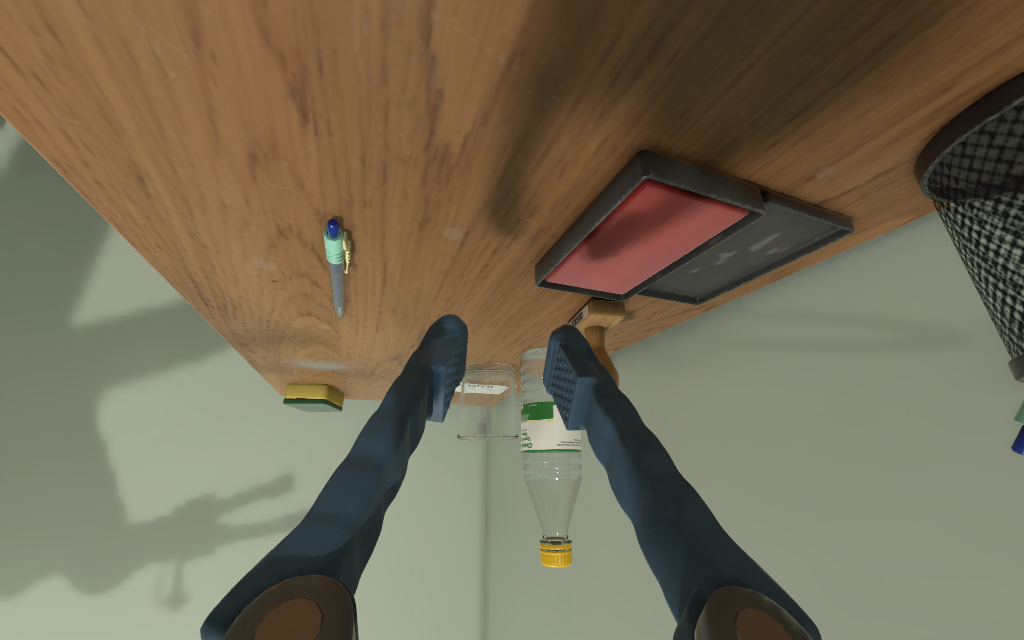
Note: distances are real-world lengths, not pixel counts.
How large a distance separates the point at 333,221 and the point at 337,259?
0.032m

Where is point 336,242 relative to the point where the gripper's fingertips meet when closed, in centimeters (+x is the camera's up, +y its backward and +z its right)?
(5.8, -3.3, -9.4)

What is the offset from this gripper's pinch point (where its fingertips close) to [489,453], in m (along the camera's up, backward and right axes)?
(-0.297, -0.709, -0.050)

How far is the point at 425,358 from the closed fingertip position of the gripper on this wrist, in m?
0.047

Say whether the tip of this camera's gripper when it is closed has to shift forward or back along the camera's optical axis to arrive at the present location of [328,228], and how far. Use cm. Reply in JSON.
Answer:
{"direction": "forward", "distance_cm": 2.5}

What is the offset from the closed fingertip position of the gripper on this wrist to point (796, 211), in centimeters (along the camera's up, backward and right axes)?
(6.9, -1.3, 14.5)

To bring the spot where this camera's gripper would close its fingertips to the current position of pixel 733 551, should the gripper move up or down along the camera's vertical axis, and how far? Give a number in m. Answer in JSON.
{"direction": "down", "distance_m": 0.034}

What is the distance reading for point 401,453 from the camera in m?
0.106

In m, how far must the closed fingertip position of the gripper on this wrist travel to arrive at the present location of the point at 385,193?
0.098

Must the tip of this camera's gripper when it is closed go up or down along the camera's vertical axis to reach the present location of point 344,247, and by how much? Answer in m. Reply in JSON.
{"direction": "up", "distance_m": 0.057}

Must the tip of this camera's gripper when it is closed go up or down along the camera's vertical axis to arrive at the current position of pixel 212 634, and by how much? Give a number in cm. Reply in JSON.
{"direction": "down", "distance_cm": 3.4}

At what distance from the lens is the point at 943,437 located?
20.4 centimetres

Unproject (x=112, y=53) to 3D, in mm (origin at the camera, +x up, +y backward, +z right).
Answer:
(86, -122, -129)

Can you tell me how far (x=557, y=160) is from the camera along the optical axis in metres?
0.167

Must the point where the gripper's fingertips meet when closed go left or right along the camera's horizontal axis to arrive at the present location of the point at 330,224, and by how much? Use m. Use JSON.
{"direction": "left", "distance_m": 0.093}

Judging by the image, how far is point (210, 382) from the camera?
29.74 inches

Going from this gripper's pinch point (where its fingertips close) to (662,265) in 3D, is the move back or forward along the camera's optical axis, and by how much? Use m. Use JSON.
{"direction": "forward", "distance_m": 0.051}

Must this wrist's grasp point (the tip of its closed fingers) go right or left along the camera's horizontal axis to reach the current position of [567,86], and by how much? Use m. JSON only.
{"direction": "right", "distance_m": 0.022}
